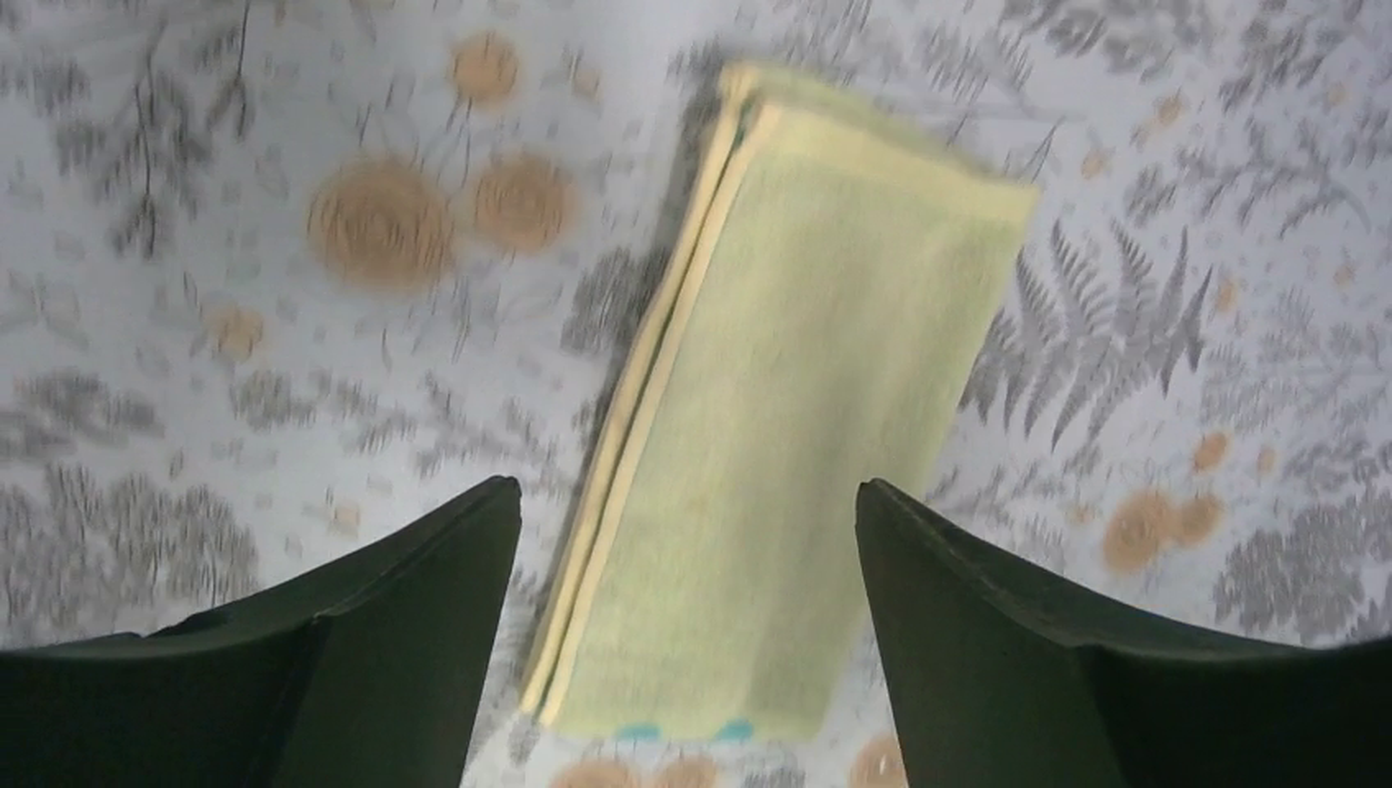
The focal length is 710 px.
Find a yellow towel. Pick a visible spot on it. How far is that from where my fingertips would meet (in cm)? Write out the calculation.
Where the fingertips would meet: pixel (686, 494), depth ~ 14.9 cm
Yellow towel: pixel (810, 340), depth ~ 26.3 cm
Ahead = object depth - fingertip depth = 26.3 - 14.9 = 11.4 cm
Right of the fingertips ~ 4.4 cm
Down from the fingertips ~ -4.2 cm
Straight-line distance = sqrt(ahead**2 + right**2 + down**2) = sqrt(11.4**2 + 4.4**2 + (-4.2)**2) = 12.9 cm
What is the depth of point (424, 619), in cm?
9.9
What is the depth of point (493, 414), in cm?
23.4
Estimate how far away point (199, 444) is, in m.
0.208
